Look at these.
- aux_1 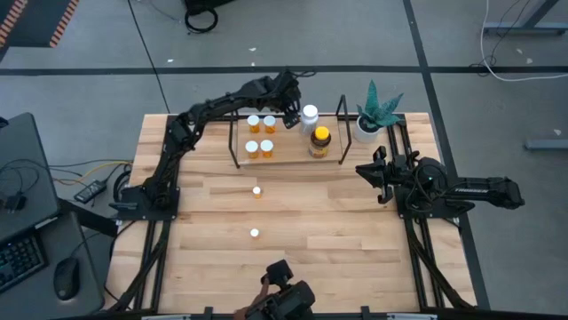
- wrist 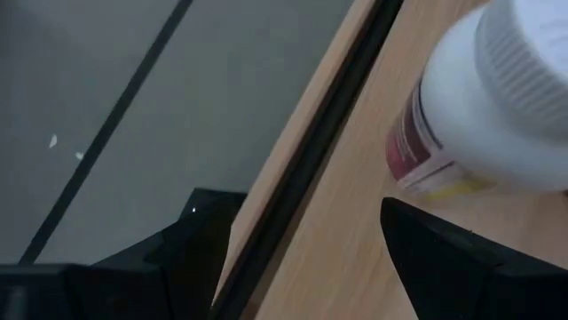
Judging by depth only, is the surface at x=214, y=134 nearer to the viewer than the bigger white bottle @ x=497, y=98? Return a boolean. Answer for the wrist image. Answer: false
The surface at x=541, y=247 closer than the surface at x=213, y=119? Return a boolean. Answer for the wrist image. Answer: true
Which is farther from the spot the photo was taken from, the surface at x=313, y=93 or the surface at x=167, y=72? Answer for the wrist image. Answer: surface at x=167, y=72
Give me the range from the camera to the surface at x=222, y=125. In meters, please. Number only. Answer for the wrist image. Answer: 1.153
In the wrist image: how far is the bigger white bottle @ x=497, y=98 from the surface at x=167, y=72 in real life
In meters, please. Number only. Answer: 1.364
